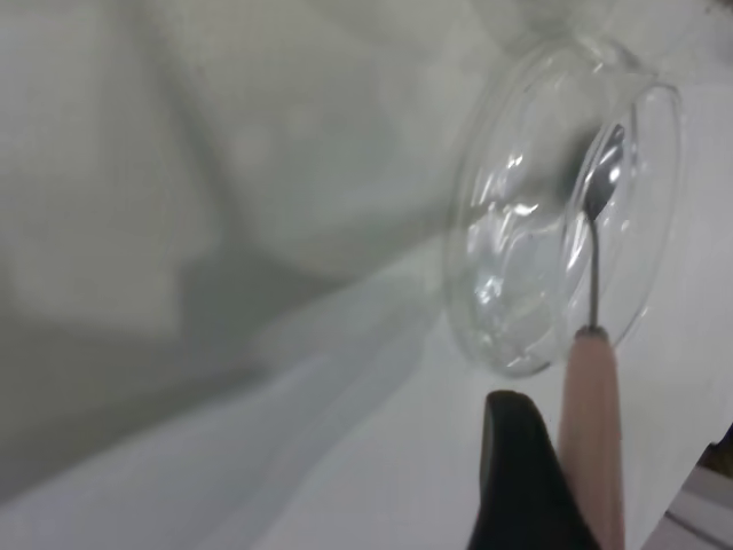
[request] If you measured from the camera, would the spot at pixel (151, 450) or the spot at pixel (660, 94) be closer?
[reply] The spot at pixel (151, 450)
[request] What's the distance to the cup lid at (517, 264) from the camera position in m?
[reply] 0.187 meters
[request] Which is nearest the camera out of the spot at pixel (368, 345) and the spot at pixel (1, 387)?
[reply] The spot at pixel (1, 387)
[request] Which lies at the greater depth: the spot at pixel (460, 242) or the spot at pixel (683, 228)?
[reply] The spot at pixel (683, 228)
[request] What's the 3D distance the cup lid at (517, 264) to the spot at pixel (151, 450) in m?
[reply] 0.111 meters
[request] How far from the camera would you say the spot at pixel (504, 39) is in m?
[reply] 0.157 meters
